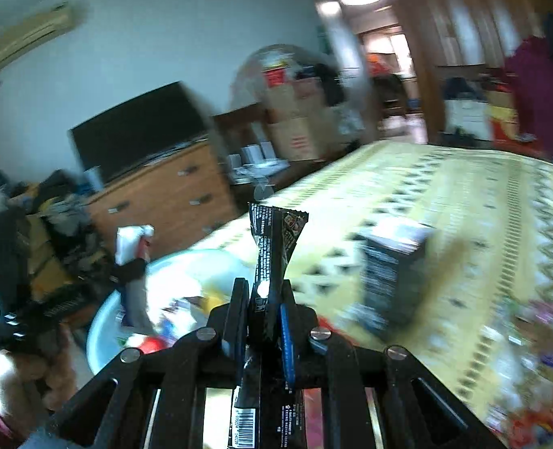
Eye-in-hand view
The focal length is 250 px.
Operator: Quick one: depth of the spot at pixel x=429, y=188? Report lengths in meters.
Robot: 0.7
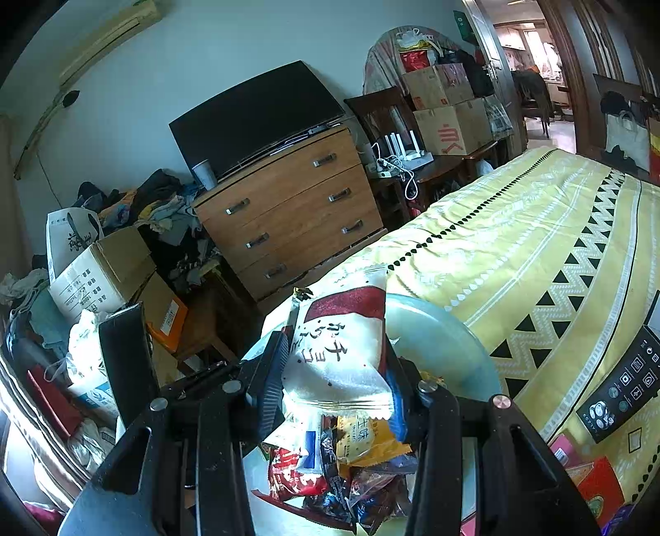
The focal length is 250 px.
Operator: Quick one: depth of the spot at pixel x=214, y=147? Report lengths in meters.
Robot: 1.0
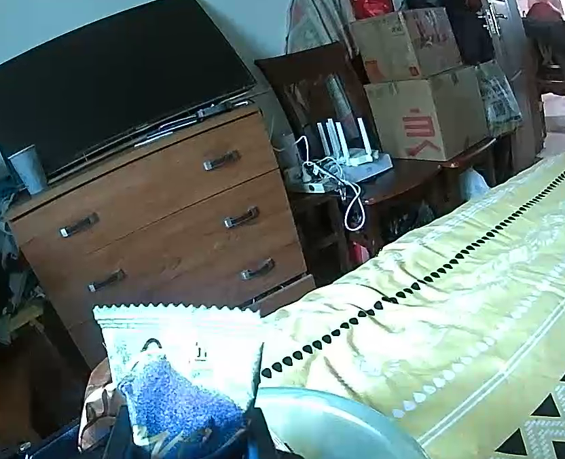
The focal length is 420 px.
Operator: Quick one: depth of the spot at pixel x=318, y=294? Report lengths in meters.
Robot: 0.7
